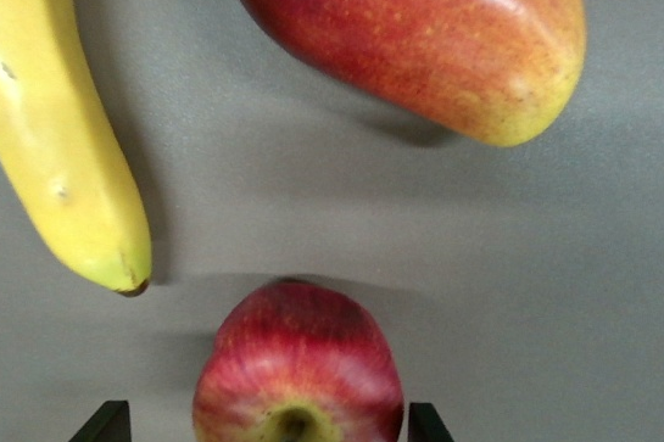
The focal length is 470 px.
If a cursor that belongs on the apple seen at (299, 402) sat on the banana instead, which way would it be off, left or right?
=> left
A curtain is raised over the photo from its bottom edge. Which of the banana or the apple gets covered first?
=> the apple
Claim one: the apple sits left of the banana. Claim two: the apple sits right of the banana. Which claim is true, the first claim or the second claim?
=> the second claim
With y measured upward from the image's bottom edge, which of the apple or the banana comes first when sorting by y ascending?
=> the apple
